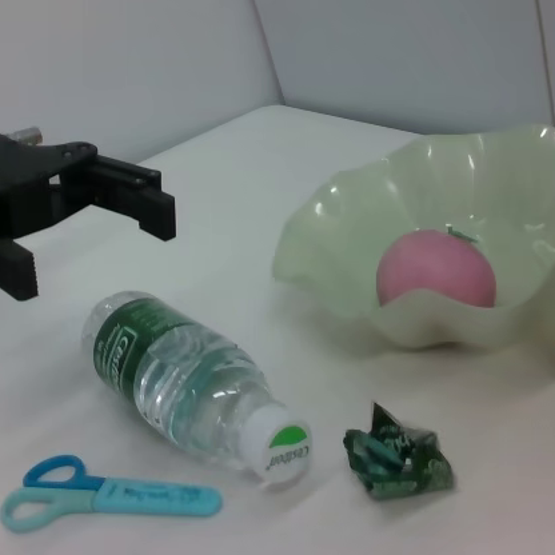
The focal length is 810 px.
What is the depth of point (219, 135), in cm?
92.0
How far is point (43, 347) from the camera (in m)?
0.59
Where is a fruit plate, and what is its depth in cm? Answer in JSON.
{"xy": [496, 187], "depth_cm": 54.0}
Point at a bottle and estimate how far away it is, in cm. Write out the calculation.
Location: (200, 391)
Edges: (164, 433), (234, 346)
Apparent size = √((234 − 164)² + (433 − 346)²) = 112 px
Physical size ≈ 5.6 cm
Depth = focal length × physical size / apparent size = 810 × 5.6 / 112 = 40.5 cm
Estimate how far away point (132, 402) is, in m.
0.44
